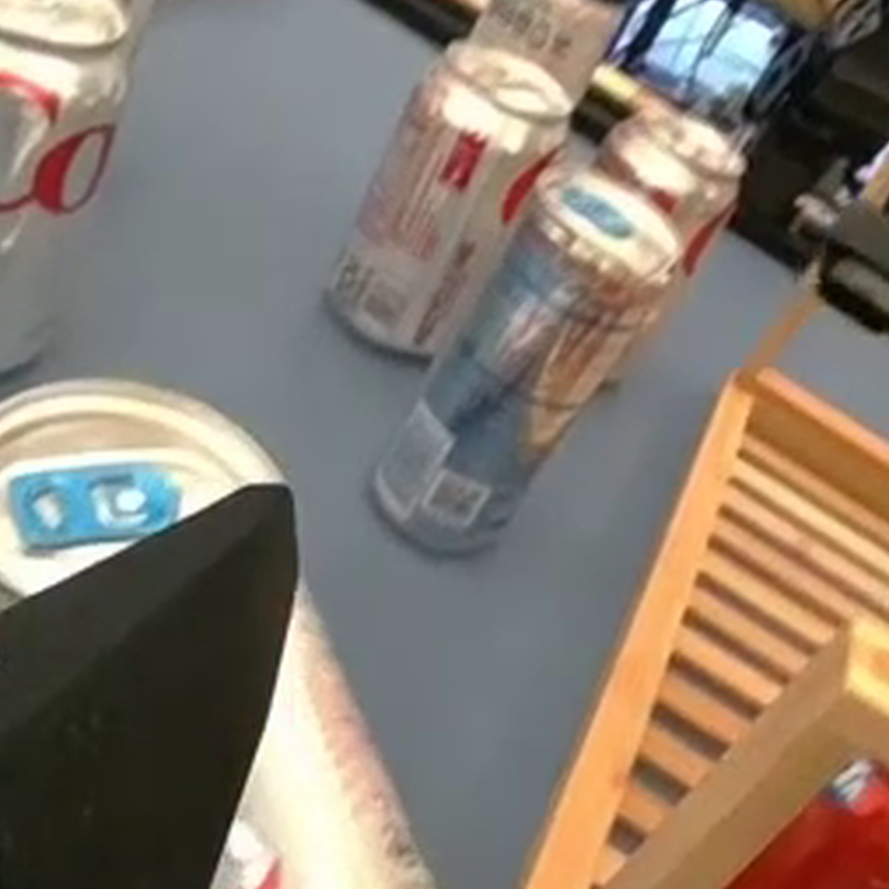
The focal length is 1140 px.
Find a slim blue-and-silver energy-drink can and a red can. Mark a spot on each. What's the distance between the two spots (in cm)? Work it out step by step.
Slim blue-and-silver energy-drink can: at (582, 285), depth ≈ 34.2 cm
Red can: at (883, 873), depth ≈ 23.0 cm
Difference in the image plane ≈ 13.9 cm
Depth difference = 34.2 - 23.0 = 11.2 cm
Straight-line distance = √(difference in the image plane² + depth difference²) = √(13.9² + 11.2²) = 17.9 cm
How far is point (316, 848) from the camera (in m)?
0.23
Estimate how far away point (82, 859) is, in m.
0.07
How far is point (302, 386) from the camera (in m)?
0.43
